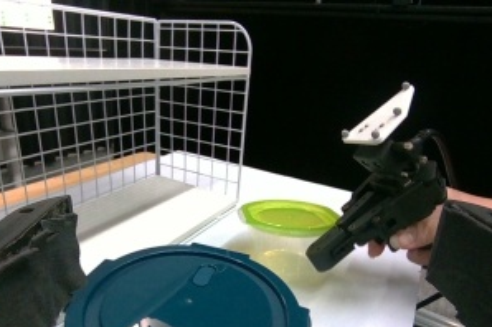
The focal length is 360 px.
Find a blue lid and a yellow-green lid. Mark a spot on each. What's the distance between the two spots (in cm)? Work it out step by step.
Blue lid: at (187, 322), depth ≈ 21.2 cm
Yellow-green lid: at (281, 217), depth ≈ 38.4 cm
Gap in the image plane ≈ 10.1 cm
Depth gap = 38.4 - 21.2 = 17.2 cm
Distance = √(gap in the image plane² + depth gap²) = √(10.1² + 17.2²) = 19.9 cm
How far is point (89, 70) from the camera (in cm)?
25.7
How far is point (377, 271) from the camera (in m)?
0.41
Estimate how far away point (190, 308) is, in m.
0.22
